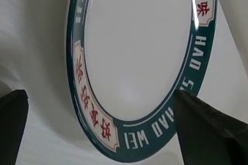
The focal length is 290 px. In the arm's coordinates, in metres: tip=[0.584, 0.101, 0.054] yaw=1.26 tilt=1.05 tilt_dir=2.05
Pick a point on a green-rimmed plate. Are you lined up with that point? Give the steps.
Green-rimmed plate: at (136, 23)
Where the gripper would land if lowered vertically: (75, 89)
Offset right in the picture ~ 0.079 m
Offset up in the picture ~ 0.029 m
Picture right, in the arm's axes = (cos(yaw), sin(yaw)) = (cos(1.26), sin(1.26)) = (0.306, 0.952)
Picture up, in the arm's axes = (-sin(yaw), cos(yaw)) = (-0.952, 0.306)
Move = offset right * picture right + offset up * picture up = 0.079 * (0.306, 0.952) + 0.029 * (-0.952, 0.306) = (-0.003, 0.084) m
Goal = tip + move = (0.584, 0.101) + (-0.003, 0.084) = (0.581, 0.185) m
Length of the move = sqrt((-0.003)**2 + 0.084**2) = 0.084 m
Lined up (within 0.02 m)? 0.084 >= 0.02, so no
